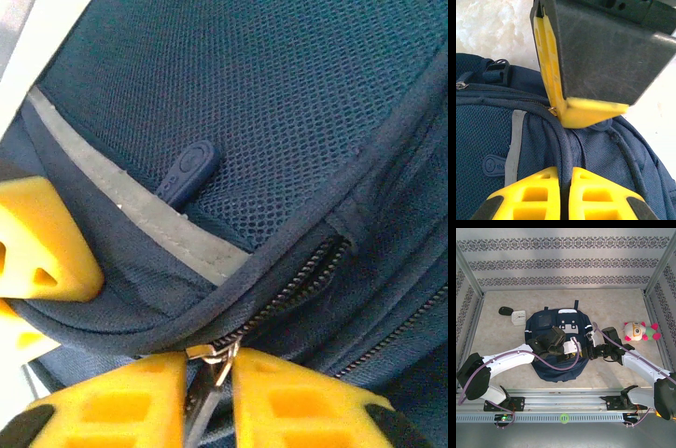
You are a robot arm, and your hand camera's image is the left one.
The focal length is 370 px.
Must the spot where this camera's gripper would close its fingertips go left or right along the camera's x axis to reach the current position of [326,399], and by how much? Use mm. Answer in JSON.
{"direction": "right", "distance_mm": 22}

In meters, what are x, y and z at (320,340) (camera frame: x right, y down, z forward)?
(0.023, 0.028, 0.088)

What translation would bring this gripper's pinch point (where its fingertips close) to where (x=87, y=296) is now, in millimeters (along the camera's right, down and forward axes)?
(-32, -17, 0)

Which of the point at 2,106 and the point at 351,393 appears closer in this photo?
the point at 351,393

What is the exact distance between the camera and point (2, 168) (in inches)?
3.83

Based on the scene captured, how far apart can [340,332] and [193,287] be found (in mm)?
37

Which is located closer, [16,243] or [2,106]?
[16,243]

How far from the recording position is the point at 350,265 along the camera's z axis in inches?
3.29

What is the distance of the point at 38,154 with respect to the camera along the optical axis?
15.5 centimetres

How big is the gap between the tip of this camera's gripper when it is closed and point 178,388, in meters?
0.02

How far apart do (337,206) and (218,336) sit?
3.7 cm

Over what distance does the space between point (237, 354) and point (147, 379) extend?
0.85 inches

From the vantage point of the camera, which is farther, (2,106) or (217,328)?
(2,106)

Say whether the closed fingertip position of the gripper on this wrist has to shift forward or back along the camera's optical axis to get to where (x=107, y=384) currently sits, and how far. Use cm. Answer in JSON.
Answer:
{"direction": "back", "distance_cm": 2.2}

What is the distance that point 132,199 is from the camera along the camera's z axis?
0.11 m

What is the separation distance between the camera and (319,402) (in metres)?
0.07

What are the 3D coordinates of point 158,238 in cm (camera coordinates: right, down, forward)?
(-1.7, 0.4, 9.3)

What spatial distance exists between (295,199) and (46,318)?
0.06 meters

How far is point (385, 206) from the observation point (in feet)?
0.27

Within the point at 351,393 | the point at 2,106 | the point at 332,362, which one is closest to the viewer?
the point at 351,393

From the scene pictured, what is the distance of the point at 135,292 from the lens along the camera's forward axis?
0.298ft

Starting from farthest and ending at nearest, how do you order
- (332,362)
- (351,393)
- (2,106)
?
1. (2,106)
2. (332,362)
3. (351,393)

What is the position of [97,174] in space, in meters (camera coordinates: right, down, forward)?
(-0.042, -0.016, 0.121)

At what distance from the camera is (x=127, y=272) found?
0.10 meters

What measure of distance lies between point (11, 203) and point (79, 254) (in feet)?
0.07

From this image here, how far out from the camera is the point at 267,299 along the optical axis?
78mm
